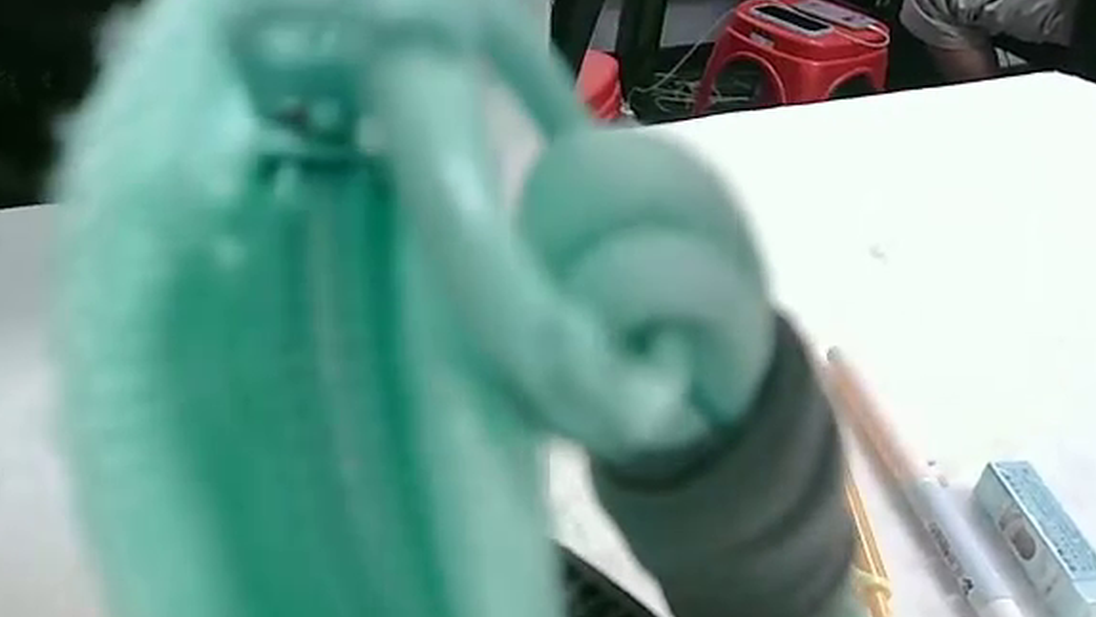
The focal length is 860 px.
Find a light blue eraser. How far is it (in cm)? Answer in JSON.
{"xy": [1058, 558], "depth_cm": 27.5}
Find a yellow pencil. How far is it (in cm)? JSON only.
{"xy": [871, 581], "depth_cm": 27.4}
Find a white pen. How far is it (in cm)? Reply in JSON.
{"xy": [932, 501], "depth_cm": 30.1}
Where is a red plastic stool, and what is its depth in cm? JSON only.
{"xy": [818, 48], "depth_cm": 147.7}
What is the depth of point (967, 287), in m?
0.409
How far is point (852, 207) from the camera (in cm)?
46.4
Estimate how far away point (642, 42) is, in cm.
176.1
